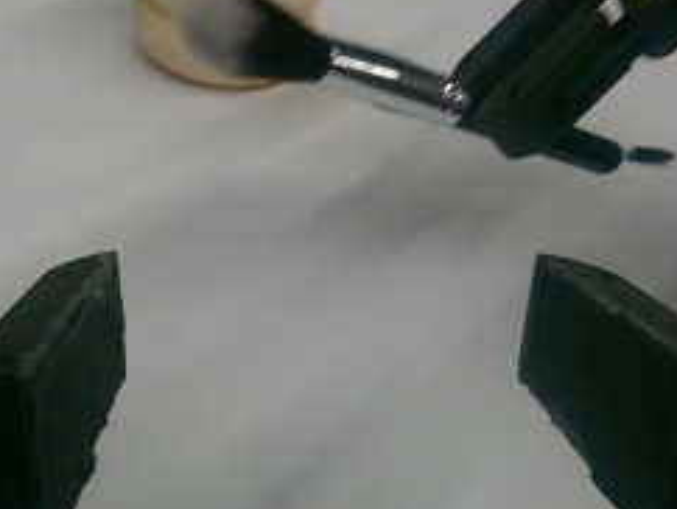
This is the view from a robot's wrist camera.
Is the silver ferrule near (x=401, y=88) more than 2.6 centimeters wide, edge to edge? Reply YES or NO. NO
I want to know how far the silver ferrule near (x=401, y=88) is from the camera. I'd estimate 166 millimeters.
